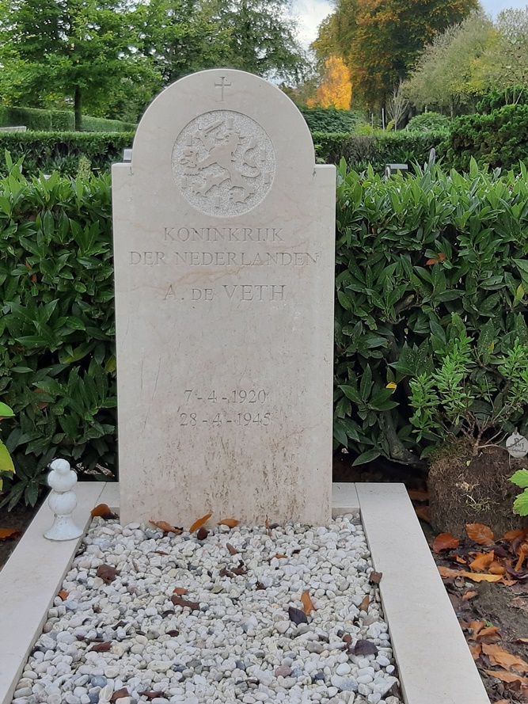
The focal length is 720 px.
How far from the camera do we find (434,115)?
94.5 ft

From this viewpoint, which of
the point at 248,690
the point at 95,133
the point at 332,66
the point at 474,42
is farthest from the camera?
the point at 332,66

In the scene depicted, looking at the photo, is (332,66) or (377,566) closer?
(377,566)

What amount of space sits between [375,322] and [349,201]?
0.61 meters

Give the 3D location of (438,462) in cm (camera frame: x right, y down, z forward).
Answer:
(85, 54, 351)

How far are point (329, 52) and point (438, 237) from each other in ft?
185

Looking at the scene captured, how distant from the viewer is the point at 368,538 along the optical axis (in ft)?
10.2

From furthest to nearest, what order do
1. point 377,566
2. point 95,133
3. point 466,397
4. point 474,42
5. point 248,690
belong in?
point 474,42 → point 95,133 → point 466,397 → point 377,566 → point 248,690

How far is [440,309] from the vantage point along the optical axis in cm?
372

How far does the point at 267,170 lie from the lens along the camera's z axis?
3078 mm

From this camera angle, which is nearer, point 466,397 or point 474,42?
point 466,397

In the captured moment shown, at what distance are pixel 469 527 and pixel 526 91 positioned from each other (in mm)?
9154

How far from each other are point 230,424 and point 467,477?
1.16 metres

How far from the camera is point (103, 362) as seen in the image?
143 inches

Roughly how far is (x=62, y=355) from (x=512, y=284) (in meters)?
2.24

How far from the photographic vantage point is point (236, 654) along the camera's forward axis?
2.40 m

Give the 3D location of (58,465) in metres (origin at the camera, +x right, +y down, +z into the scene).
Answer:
(-0.87, 0.48, 3.07)

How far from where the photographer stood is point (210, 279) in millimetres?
3145

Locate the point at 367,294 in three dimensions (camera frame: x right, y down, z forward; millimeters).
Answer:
(509, -283, 3543)

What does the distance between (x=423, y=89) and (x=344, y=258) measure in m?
35.9

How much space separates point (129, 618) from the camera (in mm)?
2590

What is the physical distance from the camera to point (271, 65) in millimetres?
46656

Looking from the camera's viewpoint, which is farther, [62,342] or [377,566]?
[62,342]
